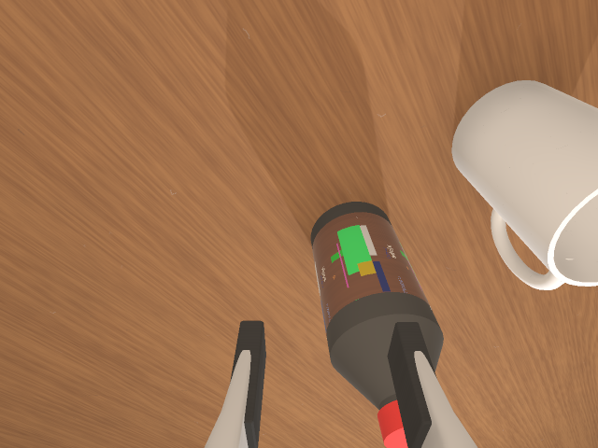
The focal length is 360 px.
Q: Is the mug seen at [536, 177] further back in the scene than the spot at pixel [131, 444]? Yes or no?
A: no
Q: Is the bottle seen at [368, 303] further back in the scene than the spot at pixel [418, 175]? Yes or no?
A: no
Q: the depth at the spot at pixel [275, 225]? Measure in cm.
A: 29.5 cm
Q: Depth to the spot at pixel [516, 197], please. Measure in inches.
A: 7.7 in
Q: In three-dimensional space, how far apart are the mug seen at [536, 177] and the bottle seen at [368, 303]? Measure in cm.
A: 11.0 cm
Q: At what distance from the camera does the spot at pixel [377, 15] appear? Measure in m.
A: 0.209 m
